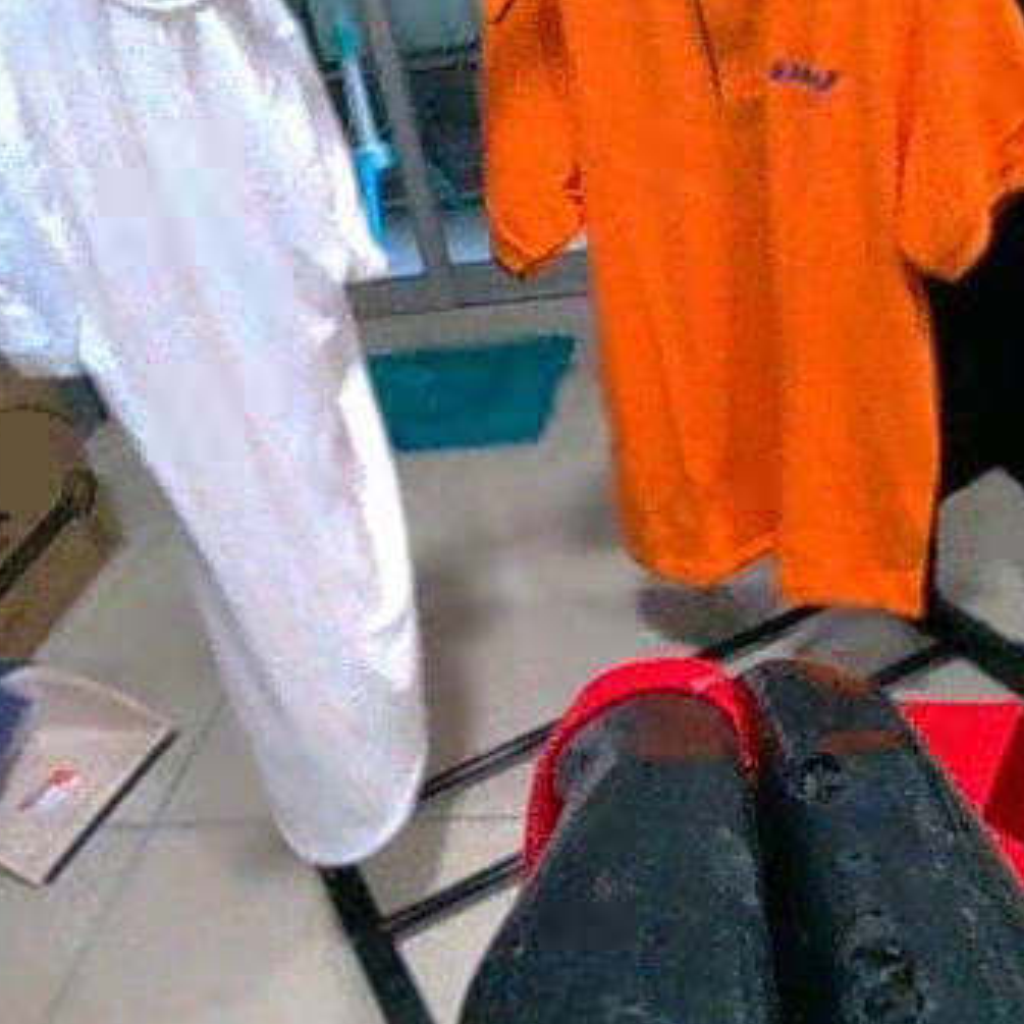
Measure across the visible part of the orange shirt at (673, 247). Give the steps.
Real size ≈ 38.7 cm
Edge pixels: (493, 247), (988, 247)
Apparent size = 988 − 493 = 495 px
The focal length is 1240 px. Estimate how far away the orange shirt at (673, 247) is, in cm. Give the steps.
Depth = focal length × real size / apparent size = 1240 × 38.7 / 495 = 96.9 cm
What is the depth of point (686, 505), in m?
1.092
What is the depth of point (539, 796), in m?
0.102
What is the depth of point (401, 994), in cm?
95.8
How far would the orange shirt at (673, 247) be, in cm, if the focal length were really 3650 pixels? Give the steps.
Depth = focal length × real size / apparent size = 3650 × 38.7 / 495 = 285.4 cm
